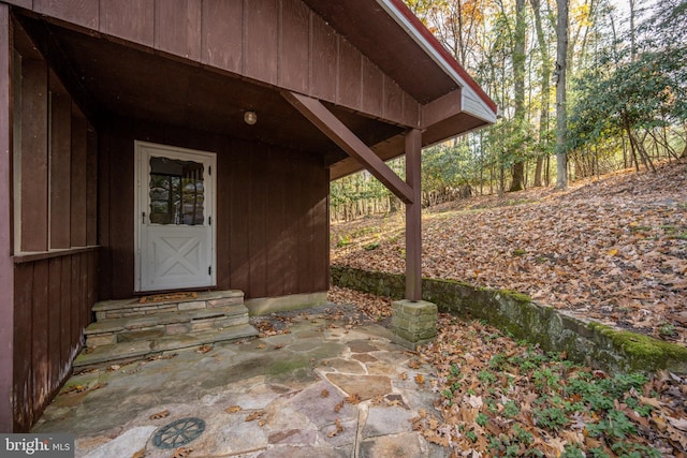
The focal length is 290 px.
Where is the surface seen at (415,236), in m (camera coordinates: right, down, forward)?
(0.88, 0.09, 3.55)

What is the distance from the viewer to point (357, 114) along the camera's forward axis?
336cm

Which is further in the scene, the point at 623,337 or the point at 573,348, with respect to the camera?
the point at 573,348

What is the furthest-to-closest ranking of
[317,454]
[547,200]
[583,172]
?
[583,172] → [547,200] → [317,454]

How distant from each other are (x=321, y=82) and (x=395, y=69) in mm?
941

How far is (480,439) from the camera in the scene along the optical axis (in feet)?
5.93

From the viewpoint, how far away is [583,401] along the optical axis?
195 cm

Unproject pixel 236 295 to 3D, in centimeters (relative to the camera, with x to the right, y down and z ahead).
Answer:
(-152, 95, 417)

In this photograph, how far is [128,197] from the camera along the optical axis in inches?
152

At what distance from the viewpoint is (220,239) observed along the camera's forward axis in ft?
14.9

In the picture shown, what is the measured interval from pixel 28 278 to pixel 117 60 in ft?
6.37

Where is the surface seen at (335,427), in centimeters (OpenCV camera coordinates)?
(-5, 134, 198)

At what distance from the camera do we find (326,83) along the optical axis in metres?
2.93

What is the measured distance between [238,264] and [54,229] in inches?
92.5

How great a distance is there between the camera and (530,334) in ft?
9.68

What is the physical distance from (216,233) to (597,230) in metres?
5.53

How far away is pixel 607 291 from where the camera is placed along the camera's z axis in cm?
288

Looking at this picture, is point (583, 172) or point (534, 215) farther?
point (583, 172)

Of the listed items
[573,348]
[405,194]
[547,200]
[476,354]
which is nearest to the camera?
[573,348]

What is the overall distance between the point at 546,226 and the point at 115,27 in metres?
5.82

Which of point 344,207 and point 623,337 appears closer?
point 623,337

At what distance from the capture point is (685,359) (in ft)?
5.98

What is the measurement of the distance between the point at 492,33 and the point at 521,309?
30.7 feet
